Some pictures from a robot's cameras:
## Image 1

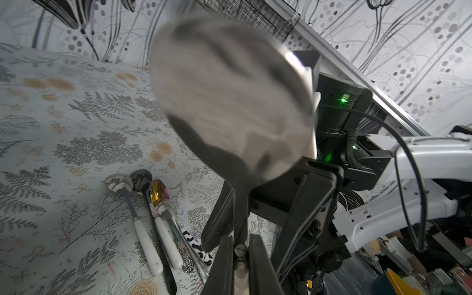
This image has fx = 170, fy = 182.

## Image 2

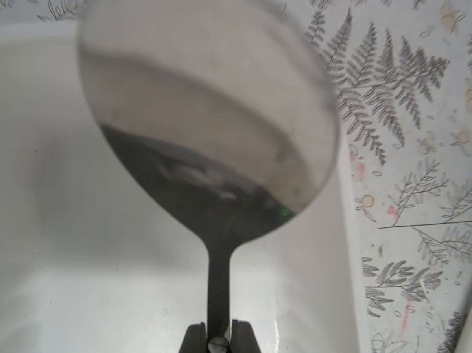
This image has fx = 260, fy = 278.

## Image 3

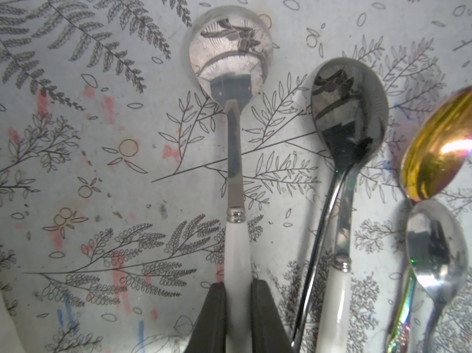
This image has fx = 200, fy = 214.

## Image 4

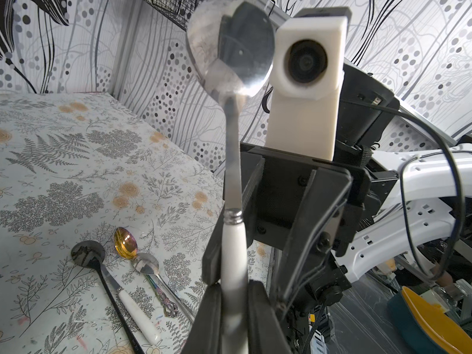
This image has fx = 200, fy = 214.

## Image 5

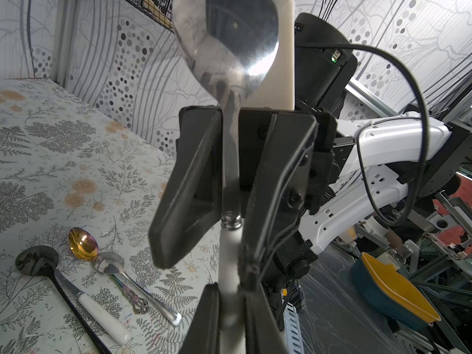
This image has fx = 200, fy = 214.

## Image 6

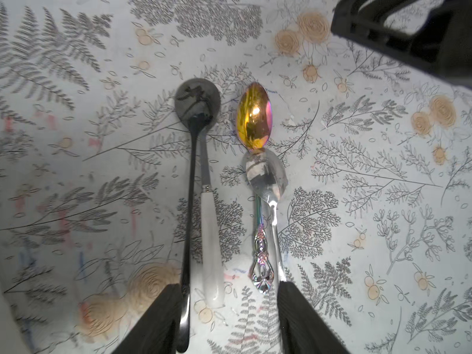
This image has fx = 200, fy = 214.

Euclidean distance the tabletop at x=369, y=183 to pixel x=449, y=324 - 15.1 cm.
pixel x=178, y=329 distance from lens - 9.0 cm.
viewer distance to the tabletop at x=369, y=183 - 20.8 cm.
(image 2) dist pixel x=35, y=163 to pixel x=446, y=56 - 27.6 cm.
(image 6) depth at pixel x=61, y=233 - 13.9 cm.
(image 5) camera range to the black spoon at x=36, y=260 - 25.2 cm.
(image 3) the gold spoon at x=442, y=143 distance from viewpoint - 9.2 cm.
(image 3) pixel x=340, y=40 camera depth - 10.3 cm.
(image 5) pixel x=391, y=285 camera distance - 69.2 cm.
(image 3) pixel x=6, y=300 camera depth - 9.0 cm.
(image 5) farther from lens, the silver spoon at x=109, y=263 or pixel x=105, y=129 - Pixel x=105, y=129.
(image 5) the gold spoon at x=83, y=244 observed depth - 29.5 cm.
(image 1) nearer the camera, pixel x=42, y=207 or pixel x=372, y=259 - Pixel x=42, y=207.
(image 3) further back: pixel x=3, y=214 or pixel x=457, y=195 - Pixel x=457, y=195.
